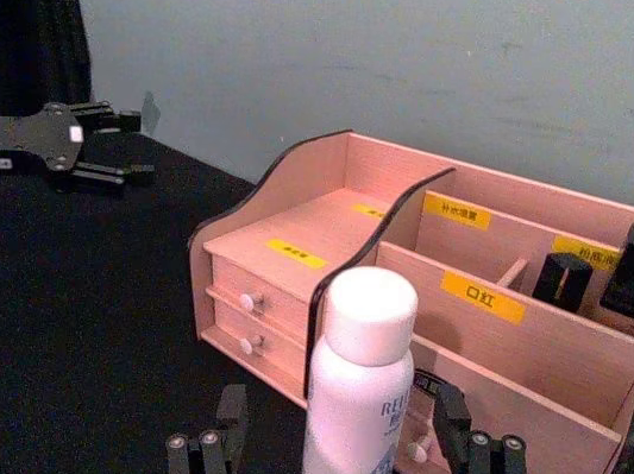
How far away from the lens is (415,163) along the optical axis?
400 mm

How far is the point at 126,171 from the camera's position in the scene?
1.219 feet

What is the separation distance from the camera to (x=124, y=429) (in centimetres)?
28.8

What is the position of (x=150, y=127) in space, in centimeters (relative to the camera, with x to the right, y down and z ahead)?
(-30.0, -19.7, 84.9)

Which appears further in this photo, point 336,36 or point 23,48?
point 23,48

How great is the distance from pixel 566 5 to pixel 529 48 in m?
0.038

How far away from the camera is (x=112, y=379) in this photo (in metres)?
0.325

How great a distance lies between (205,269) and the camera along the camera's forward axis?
1.134 ft

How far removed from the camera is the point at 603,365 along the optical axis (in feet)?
0.788

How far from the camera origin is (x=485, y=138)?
0.435 meters

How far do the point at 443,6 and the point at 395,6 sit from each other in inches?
2.03

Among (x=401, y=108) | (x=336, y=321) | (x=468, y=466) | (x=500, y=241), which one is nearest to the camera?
(x=468, y=466)

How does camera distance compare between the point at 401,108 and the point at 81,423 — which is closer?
the point at 81,423

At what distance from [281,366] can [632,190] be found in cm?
30.6

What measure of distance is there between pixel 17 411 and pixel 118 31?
2.373 ft

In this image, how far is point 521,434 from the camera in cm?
21.9

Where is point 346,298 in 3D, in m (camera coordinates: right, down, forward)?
(0.011, 0.024, 0.178)

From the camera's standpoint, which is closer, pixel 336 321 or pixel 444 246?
pixel 336 321

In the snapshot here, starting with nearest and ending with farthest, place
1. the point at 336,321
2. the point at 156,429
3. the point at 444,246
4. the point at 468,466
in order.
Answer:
the point at 468,466 → the point at 336,321 → the point at 156,429 → the point at 444,246

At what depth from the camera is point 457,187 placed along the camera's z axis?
1.253ft

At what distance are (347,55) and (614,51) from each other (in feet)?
0.842

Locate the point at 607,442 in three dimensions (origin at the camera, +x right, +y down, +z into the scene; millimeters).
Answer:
(123, 87, 194)

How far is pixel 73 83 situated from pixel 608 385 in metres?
0.990
